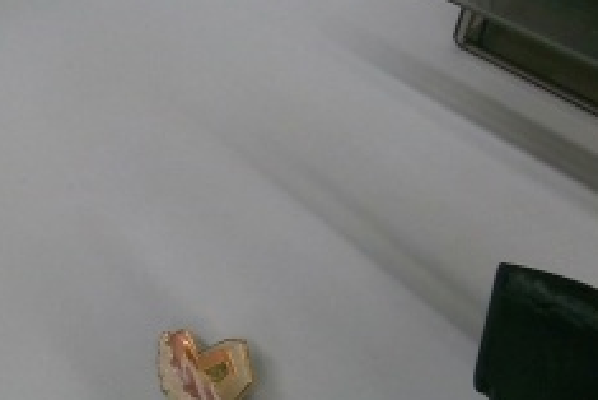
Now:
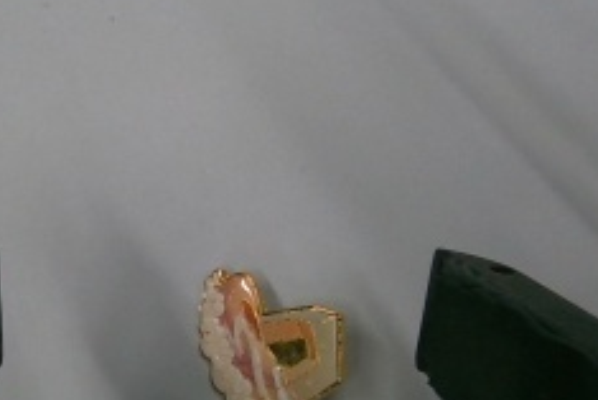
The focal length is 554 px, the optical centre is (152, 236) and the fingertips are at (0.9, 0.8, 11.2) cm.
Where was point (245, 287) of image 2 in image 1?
[184, 339]
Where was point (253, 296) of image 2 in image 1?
[190, 343]
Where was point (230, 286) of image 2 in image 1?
[174, 340]
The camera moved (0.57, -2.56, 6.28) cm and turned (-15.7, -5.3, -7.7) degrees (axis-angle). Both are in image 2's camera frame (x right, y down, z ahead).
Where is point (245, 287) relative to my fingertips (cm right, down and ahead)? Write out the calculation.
Match in image 1: (184, 339)
Lens distortion: small
Corrected for the turn = (184, 339) rotated by (15.7, 5.3, 7.7) degrees = (231, 193)
Parallax in y = 193 - 287 = -94 px
Pixels from centre = 193 - 236 = -43 px
Depth = (focal length · move down - pixels from centre · move ahead) / parallax = (554 · (-2.56) - (-43) · 6.28) / (-94) = (-1418.24 - (-270.04)) / (-94) = -1148.2 / (-94) = 12.2 cm
Right of the camera = (x - centre x) · depth / focal length = (245 - 152) · 12.2 / 554 = 2.0 cm
Down from the camera = (y - centre y) · depth / focal length = (287 - 236) · 12.2 / 554 = 1.1 cm
From the fingertips = (right, down, depth) - fingertips = (2.0, 1.1, 12.2) - (0.9, 0.8, 11.2) = (1.1, 0.3, 1.0) cm
Is that point where the fingertips would close? maybe
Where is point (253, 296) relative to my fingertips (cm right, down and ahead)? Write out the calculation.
Match in image 1: (190, 343)
Lens distortion: small
Corrected for the turn = (190, 343) rotated by (15.7, 5.3, 7.7) degrees = (237, 198)
Parallax in y = 198 - 296 = -98 px
Pixels from centre = 198 - 236 = -38 px
Depth = (focal length · move down - pixels from centre · move ahead) / parallax = (554 · (-2.56) - (-38) · 6.28) / (-98) = (-1418.24 - (-238.64)) / (-98) = -1179.6 / (-98) = 12.0 cm
Right of the camera = (x - centre x) · depth / focal length = (253 - 152) · 12.0 / 554 = 2.2 cm
Down from the camera = (y - centre y) · depth / focal length = (296 - 236) · 12.0 / 554 = 1.3 cm
From the fingertips = (right, down, depth) - fingertips = (2.2, 1.3, 12.0) - (0.9, 0.8, 11.2) = (1.3, 0.5, 0.8) cm
Is that point where the fingertips would close? maybe
